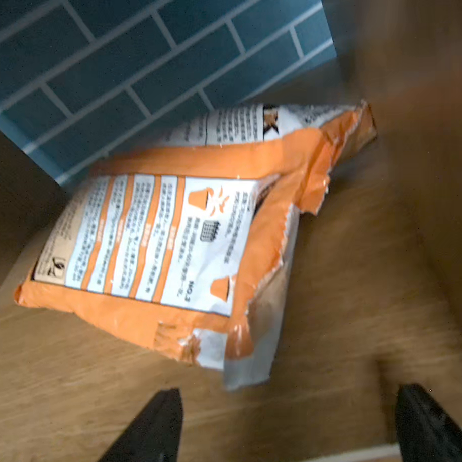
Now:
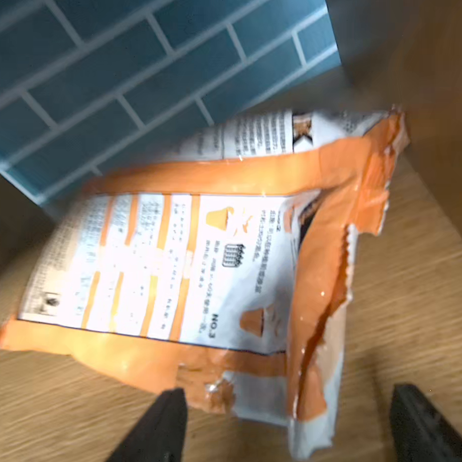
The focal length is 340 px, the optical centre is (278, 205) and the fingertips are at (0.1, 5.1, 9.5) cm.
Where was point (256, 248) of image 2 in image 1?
[229, 225]
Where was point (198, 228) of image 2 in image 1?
[182, 206]
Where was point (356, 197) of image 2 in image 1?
[302, 181]
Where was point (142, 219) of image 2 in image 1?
[135, 197]
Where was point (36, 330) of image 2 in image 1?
[47, 289]
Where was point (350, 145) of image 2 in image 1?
[303, 135]
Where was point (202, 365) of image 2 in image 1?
[177, 323]
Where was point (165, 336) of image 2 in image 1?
[149, 298]
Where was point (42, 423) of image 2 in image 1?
[50, 368]
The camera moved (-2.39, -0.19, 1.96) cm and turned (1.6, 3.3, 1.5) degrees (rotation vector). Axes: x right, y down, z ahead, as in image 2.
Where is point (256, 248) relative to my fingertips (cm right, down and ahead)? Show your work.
In image 1: (229, 225)
Lens distortion: small
Corrected for the turn = (229, 225) rotated by (-1.6, -3.3, -1.5) degrees = (209, 236)
Disparity in x = 209 - 256 = -47 px
Pixels from centre = 209 - 278 = -69 px
Depth = (focal length * move right - pixels from centre * move ahead) / disparity = (340 * (-2.39) - (-69) * 1.96) / (-47) = (-812.6 - (-135.24)) / (-47) = -677.36 / (-47) = 14.4 cm
Right of the camera = (x - centre x) * depth / focal length = (256 - 278) * 14.4 / 340 = -0.9 cm
Down from the camera = (y - centre y) * depth / focal length = (248 - 205) * 14.4 / 340 = 1.8 cm
From the fingertips = (right, down, depth) - fingertips = (-0.9, 1.8, 14.4) - (0.1, 5.1, 9.5) = (-1.0, -3.3, 4.9) cm
If I closed now, would that point be between the fingertips? no
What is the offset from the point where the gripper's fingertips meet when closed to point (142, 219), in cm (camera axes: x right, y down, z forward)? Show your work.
In image 1: (135, 197)
Lens distortion: small
Corrected for the turn = (135, 197) rotated by (-1.6, -3.3, -1.5) degrees = (111, 211)
Disparity in x = 111 - 142 = -31 px
Pixels from centre = 111 - 278 = -167 px
Depth = (focal length * move right - pixels from centre * move ahead) / disparity = (340 * (-2.39) - (-167) * 1.96) / (-31) = (-812.6 - (-327.32)) / (-31) = -485.28 / (-31) = 15.7 cm
Right of the camera = (x - centre x) * depth / focal length = (142 - 278) * 15.7 / 340 = -6.3 cm
Down from the camera = (y - centre y) * depth / focal length = (219 - 205) * 15.7 / 340 = 0.6 cm
From the fingertips = (right, down, depth) - fingertips = (-6.3, 0.6, 15.7) - (0.1, 5.1, 9.5) = (-6.4, -4.5, 6.2) cm
If I closed now, would that point be between the fingertips? no
